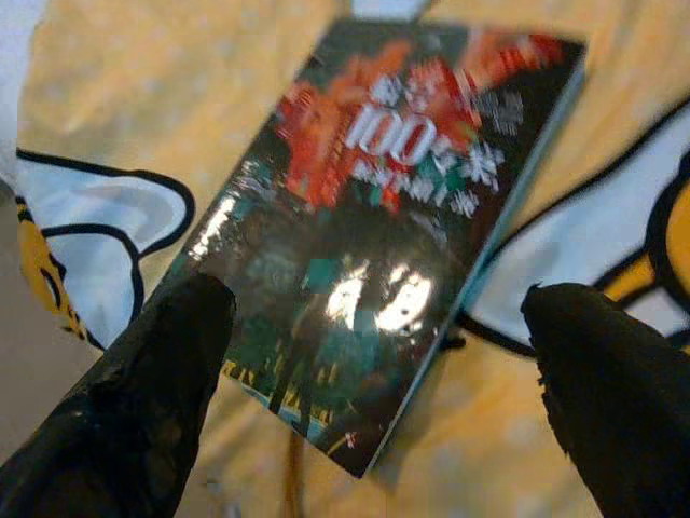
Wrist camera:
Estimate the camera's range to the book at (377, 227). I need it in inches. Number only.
7.1
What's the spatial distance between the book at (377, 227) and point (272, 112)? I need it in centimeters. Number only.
9.2
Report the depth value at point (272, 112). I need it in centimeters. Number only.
22.7
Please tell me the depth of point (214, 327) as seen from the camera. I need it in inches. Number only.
3.6
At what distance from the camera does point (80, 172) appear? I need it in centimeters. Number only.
24.7
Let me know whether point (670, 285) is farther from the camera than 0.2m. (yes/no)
no
